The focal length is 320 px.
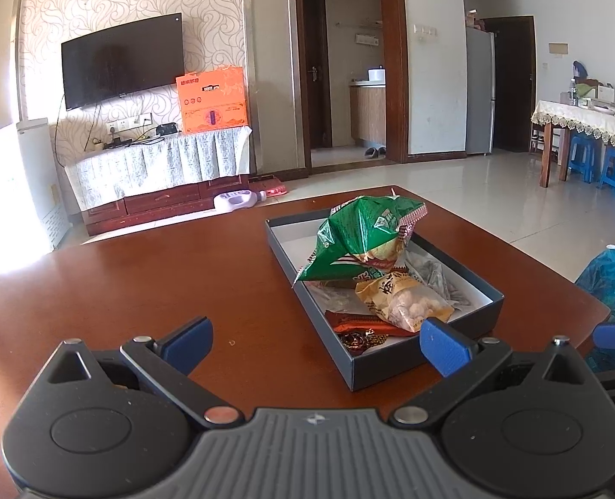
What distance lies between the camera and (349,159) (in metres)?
3.19

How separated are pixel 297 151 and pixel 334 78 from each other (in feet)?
5.91

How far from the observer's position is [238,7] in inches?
73.33

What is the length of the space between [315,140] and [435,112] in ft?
5.23

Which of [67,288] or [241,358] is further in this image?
[67,288]

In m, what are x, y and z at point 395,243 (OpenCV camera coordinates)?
(0.073, -0.005, 0.263)

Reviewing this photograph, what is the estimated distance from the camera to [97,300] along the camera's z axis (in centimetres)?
38.5

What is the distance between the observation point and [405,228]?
1.043 ft

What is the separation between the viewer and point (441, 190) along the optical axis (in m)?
2.21

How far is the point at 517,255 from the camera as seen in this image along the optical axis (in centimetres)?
41.6

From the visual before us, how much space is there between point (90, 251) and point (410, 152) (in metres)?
2.98

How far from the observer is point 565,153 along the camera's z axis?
239.3 centimetres

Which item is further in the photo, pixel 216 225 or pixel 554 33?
pixel 554 33

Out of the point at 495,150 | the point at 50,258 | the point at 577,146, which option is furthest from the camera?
the point at 495,150

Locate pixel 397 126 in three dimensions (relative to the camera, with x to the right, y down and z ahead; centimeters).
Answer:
(86.7, -118.9, 286.3)

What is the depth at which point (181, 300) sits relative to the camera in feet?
1.25

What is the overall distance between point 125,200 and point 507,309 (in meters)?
2.11

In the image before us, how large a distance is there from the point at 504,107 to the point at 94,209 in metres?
5.23

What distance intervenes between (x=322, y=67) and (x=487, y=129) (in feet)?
7.13

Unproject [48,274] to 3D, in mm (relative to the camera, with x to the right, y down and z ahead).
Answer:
(-487, 49, 454)

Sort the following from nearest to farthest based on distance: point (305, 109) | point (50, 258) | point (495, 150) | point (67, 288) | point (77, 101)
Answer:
point (67, 288)
point (50, 258)
point (77, 101)
point (305, 109)
point (495, 150)

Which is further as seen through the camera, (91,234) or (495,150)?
(495,150)

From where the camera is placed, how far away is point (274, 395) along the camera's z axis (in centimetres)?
25.3
